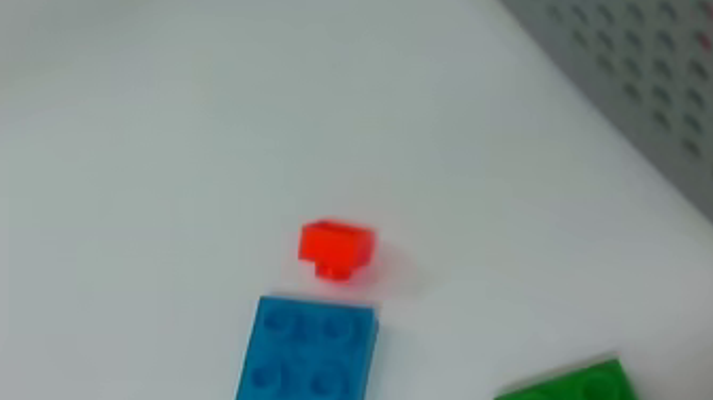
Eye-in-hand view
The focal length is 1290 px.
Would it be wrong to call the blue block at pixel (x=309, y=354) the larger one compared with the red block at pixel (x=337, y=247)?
No
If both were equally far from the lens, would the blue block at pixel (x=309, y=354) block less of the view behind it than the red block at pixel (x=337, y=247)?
No
